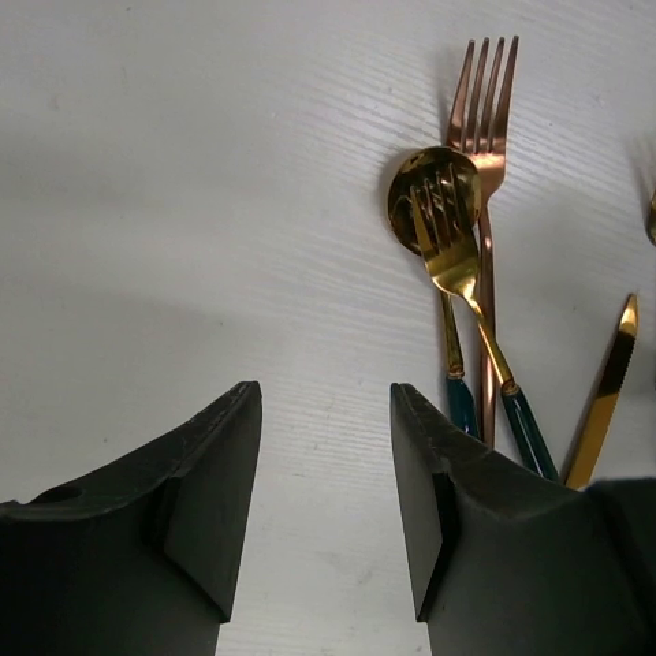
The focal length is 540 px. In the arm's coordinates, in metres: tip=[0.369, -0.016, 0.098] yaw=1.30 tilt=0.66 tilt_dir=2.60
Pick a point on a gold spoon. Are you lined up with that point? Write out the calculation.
Gold spoon: pixel (425, 185)
Where the gripper would land if lowered vertically: (289, 323)
Offset right in the image ≈ 0.054 m
Offset up in the image ≈ 0.056 m
Image right, in the arm's axes = (cos(yaw), sin(yaw)) = (cos(1.30), sin(1.30)) = (0.267, 0.964)
Image up, in the arm's axes = (-sin(yaw), cos(yaw)) = (-0.964, 0.267)
Move = offset right * image right + offset up * image up = 0.054 * (0.267, 0.964) + 0.056 * (-0.964, 0.267) = (-0.040, 0.067) m
New position = tip + move = (0.369, -0.016) + (-0.040, 0.067) = (0.329, 0.051) m
Length of the move = sqrt((-0.040)^2 + 0.067^2) = 0.078 m
Lined up (within 0.02 m)? 0.078 >= 0.02, so no
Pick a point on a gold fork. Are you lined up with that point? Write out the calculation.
Gold fork: pixel (459, 267)
Where the gripper would land if lowered vertically: (289, 323)
Offset right in the image ≈ 0.071 m
Offset up in the image ≈ 0.023 m
Image right, in the arm's axes = (cos(yaw), sin(yaw)) = (cos(1.30), sin(1.30)) = (0.267, 0.964)
Image up, in the arm's axes = (-sin(yaw), cos(yaw)) = (-0.964, 0.267)
Move = offset right * image right + offset up * image up = 0.071 * (0.267, 0.964) + 0.023 * (-0.964, 0.267) = (-0.003, 0.075) m
New position = tip + move = (0.369, -0.016) + (-0.003, 0.075) = (0.366, 0.059) m
Length of the move = sqrt((-0.003)^2 + 0.075^2) = 0.075 m
Lined up (within 0.02 m)? 0.075 >= 0.02, so no
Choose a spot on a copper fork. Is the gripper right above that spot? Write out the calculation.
Copper fork: pixel (484, 110)
Where the gripper would land if lowered vertically: (289, 323)
Offset right in the image ≈ 0.081 m
Offset up in the image ≈ 0.086 m
Image right, in the arm's axes = (cos(yaw), sin(yaw)) = (cos(1.30), sin(1.30)) = (0.267, 0.964)
Image up, in the arm's axes = (-sin(yaw), cos(yaw)) = (-0.964, 0.267)
Move = offset right * image right + offset up * image up = 0.081 * (0.267, 0.964) + 0.086 * (-0.964, 0.267) = (-0.061, 0.101) m
New position = tip + move = (0.369, -0.016) + (-0.061, 0.101) = (0.308, 0.085) m
Length of the move = sqrt((-0.061)^2 + 0.101^2) = 0.118 m
Lined up (within 0.02 m)? 0.118 >= 0.02, so no
